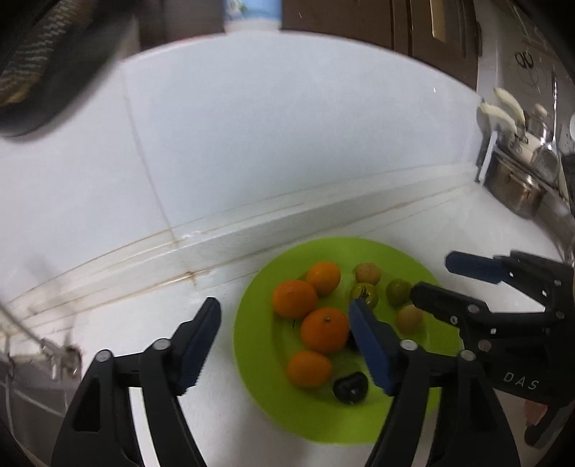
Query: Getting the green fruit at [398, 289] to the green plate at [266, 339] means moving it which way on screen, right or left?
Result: left
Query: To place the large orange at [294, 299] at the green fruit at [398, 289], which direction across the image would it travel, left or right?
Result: right
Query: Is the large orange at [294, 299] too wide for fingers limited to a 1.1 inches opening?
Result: yes
